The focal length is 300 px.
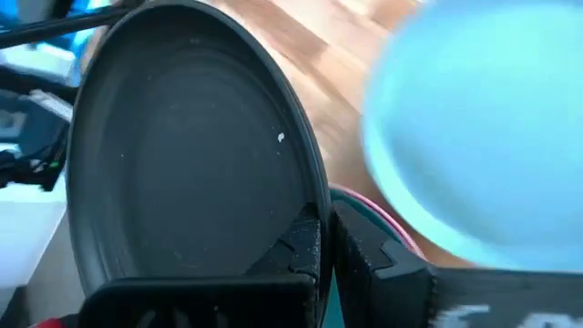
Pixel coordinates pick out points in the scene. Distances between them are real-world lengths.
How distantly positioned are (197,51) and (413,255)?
12.6cm

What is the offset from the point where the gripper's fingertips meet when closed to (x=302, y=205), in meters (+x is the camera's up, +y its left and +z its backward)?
(0.002, 0.008, -0.007)

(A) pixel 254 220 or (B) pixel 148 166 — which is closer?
(A) pixel 254 220

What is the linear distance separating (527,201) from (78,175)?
0.271 m

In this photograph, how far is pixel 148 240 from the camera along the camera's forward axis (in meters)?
0.169

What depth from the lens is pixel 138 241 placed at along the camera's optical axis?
6.83 inches

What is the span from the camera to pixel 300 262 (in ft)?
0.208

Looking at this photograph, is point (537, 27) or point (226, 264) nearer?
point (226, 264)

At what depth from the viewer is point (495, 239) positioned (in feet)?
0.591

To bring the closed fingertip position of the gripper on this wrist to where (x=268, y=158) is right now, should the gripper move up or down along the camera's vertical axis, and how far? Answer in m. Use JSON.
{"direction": "up", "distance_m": 0.021}

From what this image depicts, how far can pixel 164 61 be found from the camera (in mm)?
150

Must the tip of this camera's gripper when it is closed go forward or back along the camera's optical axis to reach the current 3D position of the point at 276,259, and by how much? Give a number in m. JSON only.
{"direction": "back", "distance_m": 0.044}

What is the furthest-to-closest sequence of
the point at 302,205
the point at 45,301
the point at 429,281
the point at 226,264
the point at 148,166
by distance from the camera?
the point at 45,301, the point at 148,166, the point at 226,264, the point at 302,205, the point at 429,281

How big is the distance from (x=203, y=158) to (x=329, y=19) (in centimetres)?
26.7

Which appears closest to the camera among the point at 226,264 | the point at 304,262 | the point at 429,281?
the point at 429,281

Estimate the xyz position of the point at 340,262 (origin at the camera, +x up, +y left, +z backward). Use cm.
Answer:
(-2.8, -1.2, -8.4)

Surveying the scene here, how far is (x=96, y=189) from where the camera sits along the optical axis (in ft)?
0.593

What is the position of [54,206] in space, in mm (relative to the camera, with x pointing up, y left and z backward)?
(-384, 2220, -2676)

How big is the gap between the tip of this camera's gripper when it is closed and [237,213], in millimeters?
48

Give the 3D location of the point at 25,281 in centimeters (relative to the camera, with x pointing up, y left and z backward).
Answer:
(-119.9, 276.9, -299.7)

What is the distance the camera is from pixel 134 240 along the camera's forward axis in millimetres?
175

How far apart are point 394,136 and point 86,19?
25.93 inches

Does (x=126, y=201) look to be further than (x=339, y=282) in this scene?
Yes

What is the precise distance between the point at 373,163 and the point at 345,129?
10.3 cm

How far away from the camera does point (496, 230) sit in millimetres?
181

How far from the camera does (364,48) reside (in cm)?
31.1

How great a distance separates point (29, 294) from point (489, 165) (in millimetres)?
4131
